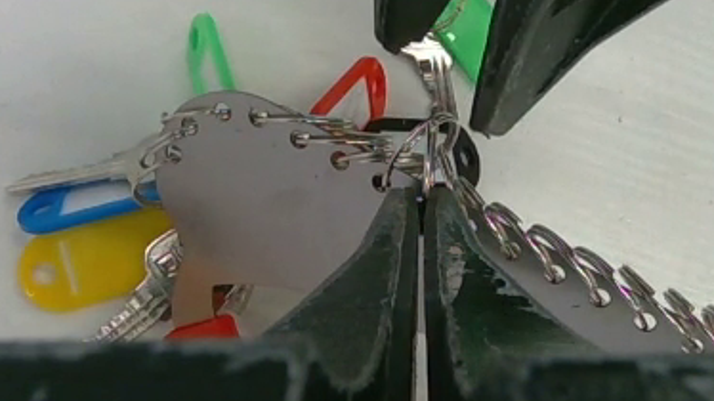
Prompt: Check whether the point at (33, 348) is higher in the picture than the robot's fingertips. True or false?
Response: False

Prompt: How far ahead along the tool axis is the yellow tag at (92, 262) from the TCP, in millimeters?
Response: Approximately 14 mm

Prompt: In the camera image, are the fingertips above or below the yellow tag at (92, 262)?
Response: Above

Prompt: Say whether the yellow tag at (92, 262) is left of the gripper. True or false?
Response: True

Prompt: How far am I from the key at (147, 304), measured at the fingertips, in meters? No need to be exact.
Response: Approximately 0.09 m

